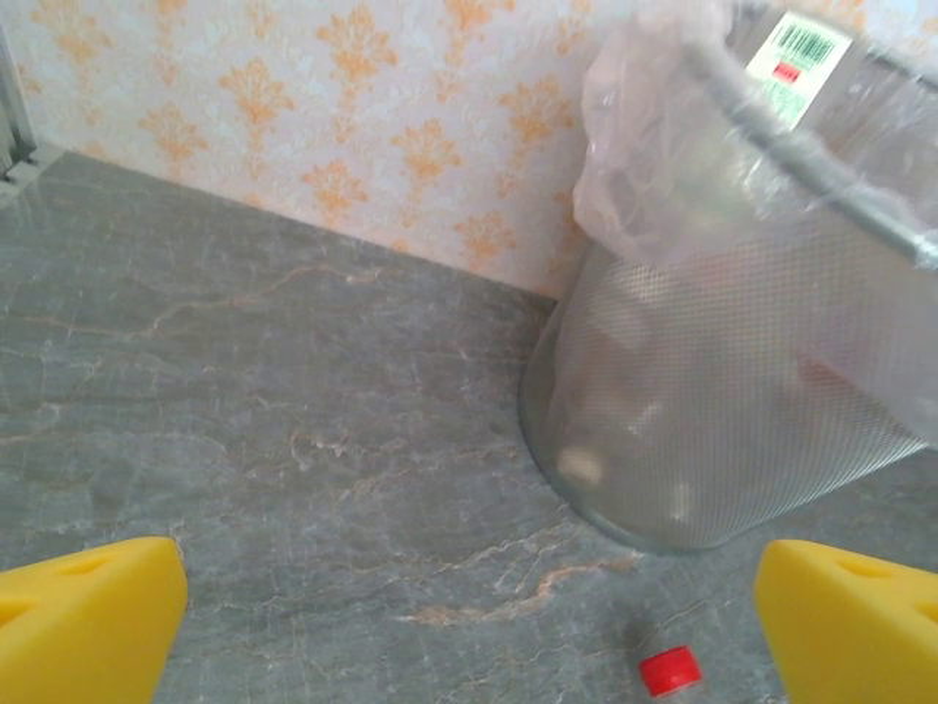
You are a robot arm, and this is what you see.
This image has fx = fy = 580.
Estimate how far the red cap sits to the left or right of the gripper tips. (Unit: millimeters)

right by 113 mm

